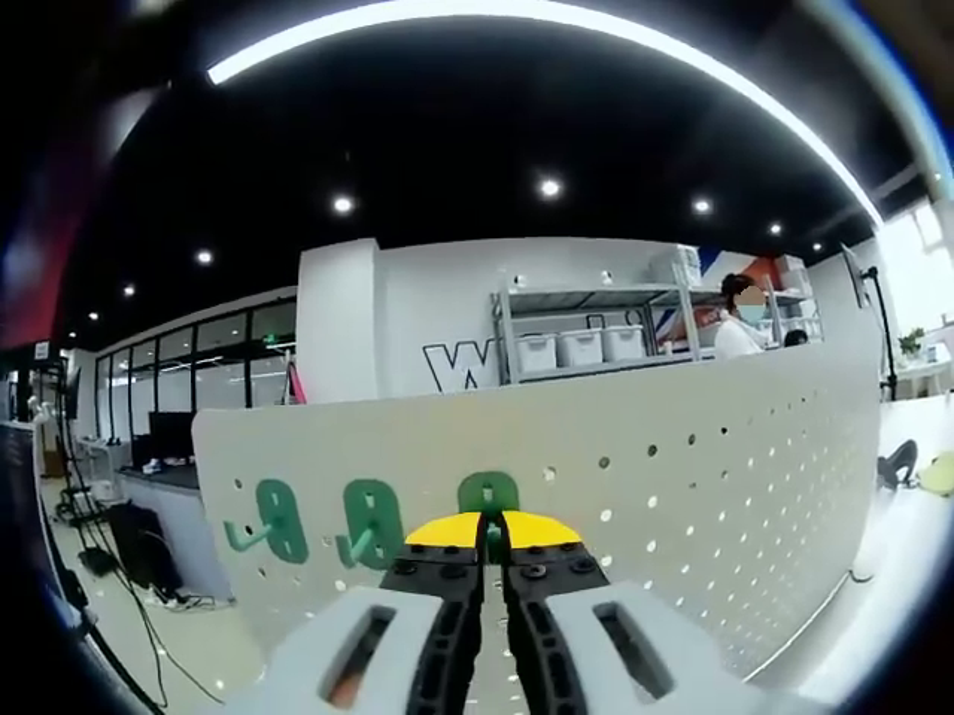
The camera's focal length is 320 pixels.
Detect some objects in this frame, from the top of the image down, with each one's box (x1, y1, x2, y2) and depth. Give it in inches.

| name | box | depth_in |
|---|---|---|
| white storage bin | [650, 244, 702, 287] | 90.0 |
| grey metal shelf | [508, 285, 678, 319] | 91.7 |
| grey metal shelf | [687, 287, 726, 308] | 92.6 |
| white storage bin | [602, 326, 645, 362] | 82.2 |
| white storage bin | [556, 328, 604, 366] | 82.2 |
| white storage bin | [516, 334, 556, 372] | 81.7 |

